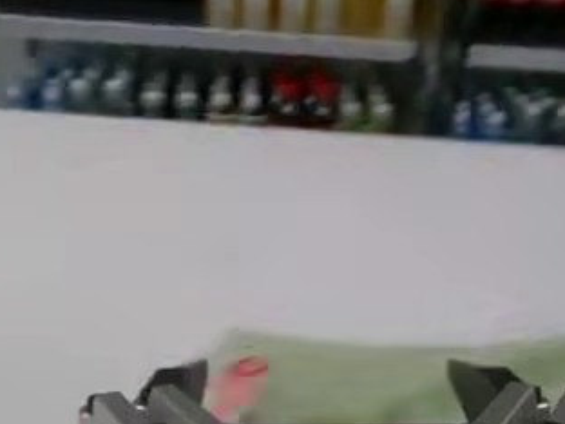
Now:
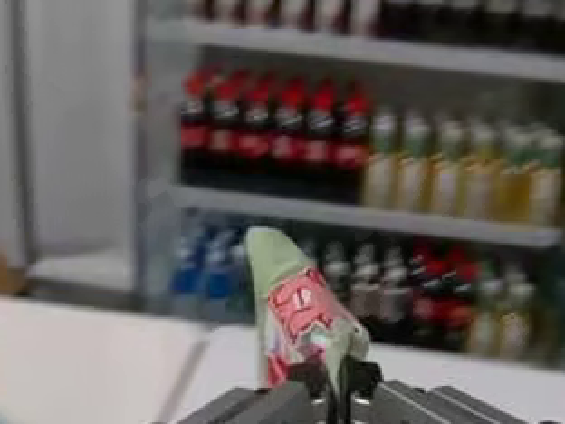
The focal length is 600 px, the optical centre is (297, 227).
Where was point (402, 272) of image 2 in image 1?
[258, 99]
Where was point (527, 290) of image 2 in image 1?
[388, 111]
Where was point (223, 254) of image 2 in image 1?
[61, 91]
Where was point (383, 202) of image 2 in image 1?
[229, 20]
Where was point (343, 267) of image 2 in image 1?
[194, 97]
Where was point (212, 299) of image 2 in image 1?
hidden
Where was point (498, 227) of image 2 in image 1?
[353, 41]
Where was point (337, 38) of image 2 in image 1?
out of view
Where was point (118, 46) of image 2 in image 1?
out of view
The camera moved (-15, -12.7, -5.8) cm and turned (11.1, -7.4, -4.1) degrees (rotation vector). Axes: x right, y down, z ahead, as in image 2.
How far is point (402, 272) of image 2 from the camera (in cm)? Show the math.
Same point in image 1: (258, 99)
Lens distortion: small
Without the rotation = (258, 99) rotated by (-11.1, 7.4, 4.1) degrees = (341, 217)
Parallax in x = 341 - 402 = -61 px
Pixels from centre = 341 - 297 = 44 px
Depth = (focal length × move right - pixels from centre × move ahead) / parallax = (600 × (-15) - 44 × (-5.8)) / (-61) = (-9000 - (-255.2)) / (-61) = -8744.8 / (-61) = 143.4 cm
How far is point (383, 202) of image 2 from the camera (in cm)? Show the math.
Same point in image 1: (229, 20)
Lens distortion: small
Without the rotation = (229, 20) rotated by (-11.1, 7.4, 4.1) degrees = (318, 143)
Parallax in x = 318 - 383 = -65 px
Pixels from centre = 318 - 297 = 21 px
Depth = (focal length × move right - pixels from centre × move ahead) / parallax = (600 × (-15) - 21 × (-5.8)) / (-65) = (-9000 - (-121.8)) / (-65) = -8878.2 / (-65) = 136.6 cm
